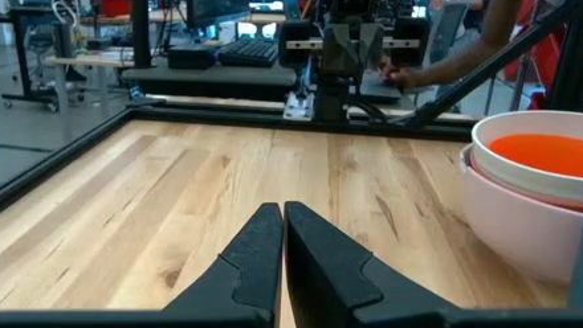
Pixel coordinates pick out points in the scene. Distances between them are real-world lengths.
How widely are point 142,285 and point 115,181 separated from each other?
0.713 feet

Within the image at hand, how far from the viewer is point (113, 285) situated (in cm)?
35.7

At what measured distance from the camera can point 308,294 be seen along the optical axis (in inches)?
3.19

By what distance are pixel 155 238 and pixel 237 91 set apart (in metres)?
0.70

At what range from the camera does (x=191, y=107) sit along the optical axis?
81.4 cm

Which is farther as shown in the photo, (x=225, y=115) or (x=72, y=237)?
(x=225, y=115)

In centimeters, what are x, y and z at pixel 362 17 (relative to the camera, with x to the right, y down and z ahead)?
(9.2, -19.3, 57.1)

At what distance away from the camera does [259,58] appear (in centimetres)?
120.6

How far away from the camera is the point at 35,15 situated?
329.3 cm

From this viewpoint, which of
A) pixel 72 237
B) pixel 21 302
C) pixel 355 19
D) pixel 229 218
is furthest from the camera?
pixel 355 19

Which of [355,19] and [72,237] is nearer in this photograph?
[72,237]

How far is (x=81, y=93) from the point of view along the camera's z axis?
148.86 inches

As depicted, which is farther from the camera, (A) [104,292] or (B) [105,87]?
(B) [105,87]

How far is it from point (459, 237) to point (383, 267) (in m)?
0.43

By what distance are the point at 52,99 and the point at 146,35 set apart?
10.668 ft

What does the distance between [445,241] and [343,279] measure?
42.3 cm

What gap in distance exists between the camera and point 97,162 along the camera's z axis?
59.0 centimetres

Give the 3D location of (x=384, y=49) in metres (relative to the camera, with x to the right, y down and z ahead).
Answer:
(0.127, -0.158, 0.603)

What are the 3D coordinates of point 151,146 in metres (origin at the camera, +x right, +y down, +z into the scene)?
(-0.221, -0.028, 0.657)

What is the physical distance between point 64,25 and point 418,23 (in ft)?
9.33

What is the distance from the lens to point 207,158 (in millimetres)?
629

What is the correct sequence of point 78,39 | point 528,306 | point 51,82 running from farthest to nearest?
point 51,82, point 78,39, point 528,306

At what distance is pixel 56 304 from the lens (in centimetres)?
32.8
